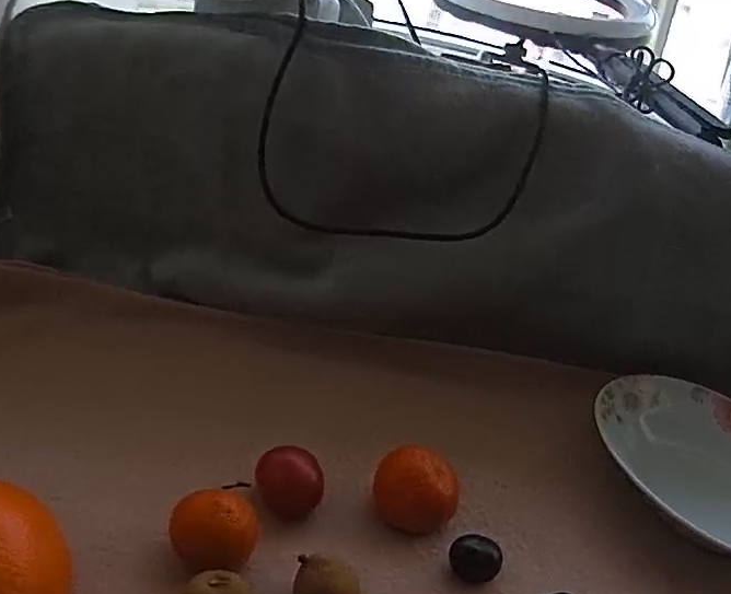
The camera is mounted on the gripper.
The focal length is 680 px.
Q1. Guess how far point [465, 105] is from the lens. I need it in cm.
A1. 38.4 cm.

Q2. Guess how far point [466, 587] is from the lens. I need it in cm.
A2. 26.9 cm.

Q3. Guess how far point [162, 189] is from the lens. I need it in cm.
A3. 41.3 cm.

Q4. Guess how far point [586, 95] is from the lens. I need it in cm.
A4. 40.1 cm.

